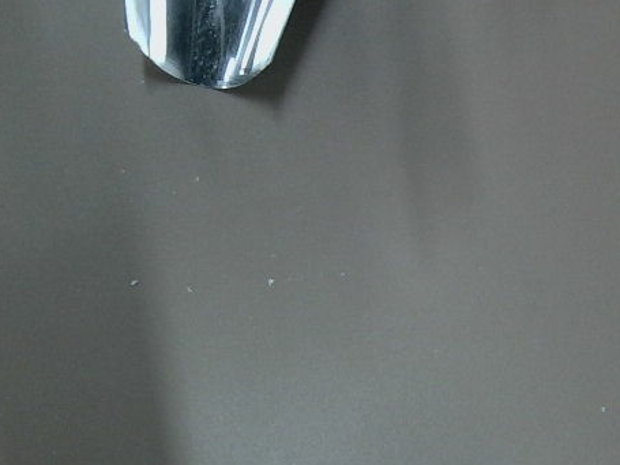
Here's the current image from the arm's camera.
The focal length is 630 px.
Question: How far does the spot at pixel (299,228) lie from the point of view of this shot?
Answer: 12.7 in

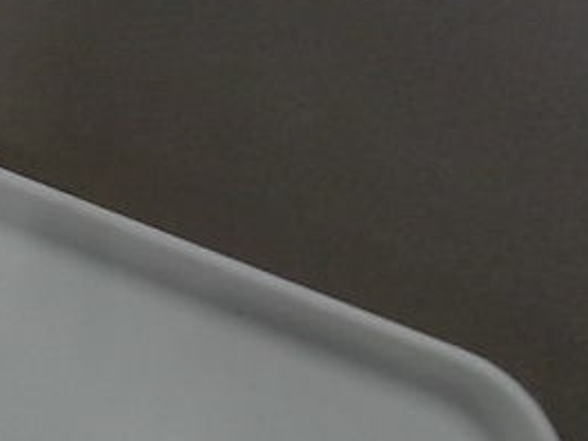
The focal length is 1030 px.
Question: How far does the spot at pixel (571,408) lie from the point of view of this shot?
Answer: 8.8 in

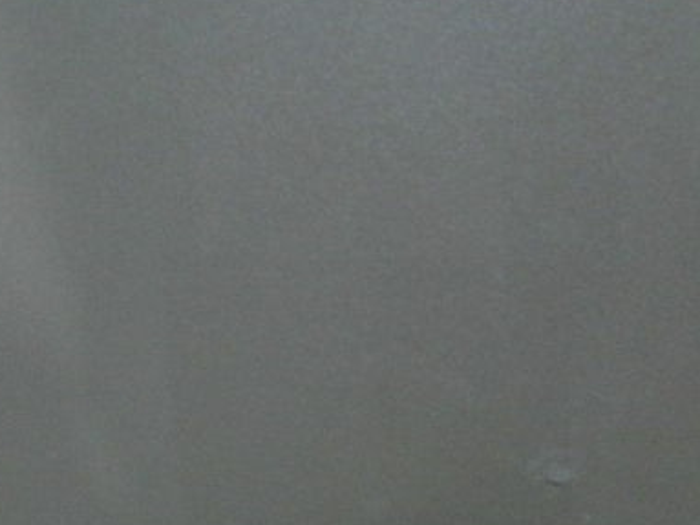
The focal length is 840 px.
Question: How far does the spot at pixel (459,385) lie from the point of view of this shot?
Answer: 6.2 in

